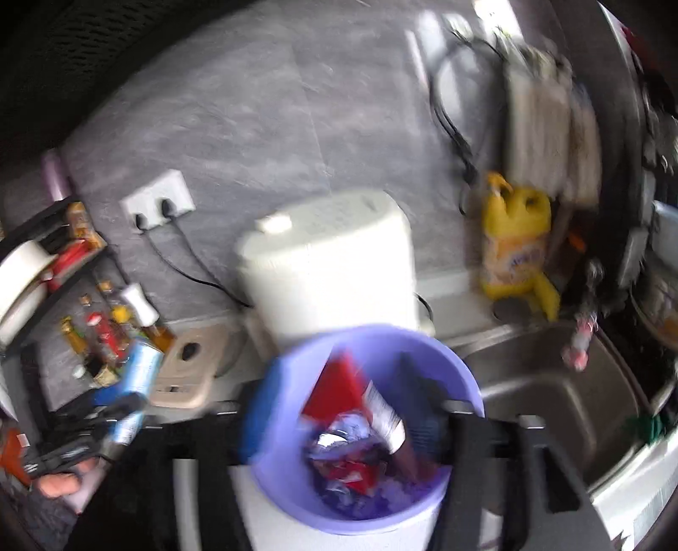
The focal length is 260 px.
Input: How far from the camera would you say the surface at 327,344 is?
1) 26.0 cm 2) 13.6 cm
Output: 1) 26.0 cm
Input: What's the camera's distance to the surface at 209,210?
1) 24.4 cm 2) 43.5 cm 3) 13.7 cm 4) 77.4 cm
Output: 2) 43.5 cm
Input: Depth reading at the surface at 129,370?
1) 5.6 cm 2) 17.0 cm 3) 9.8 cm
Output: 2) 17.0 cm
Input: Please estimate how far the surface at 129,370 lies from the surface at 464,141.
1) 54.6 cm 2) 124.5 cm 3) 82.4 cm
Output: 1) 54.6 cm
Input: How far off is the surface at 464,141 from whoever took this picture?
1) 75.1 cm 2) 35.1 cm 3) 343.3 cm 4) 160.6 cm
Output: 2) 35.1 cm
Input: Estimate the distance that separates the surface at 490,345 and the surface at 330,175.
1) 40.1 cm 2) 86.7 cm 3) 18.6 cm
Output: 1) 40.1 cm
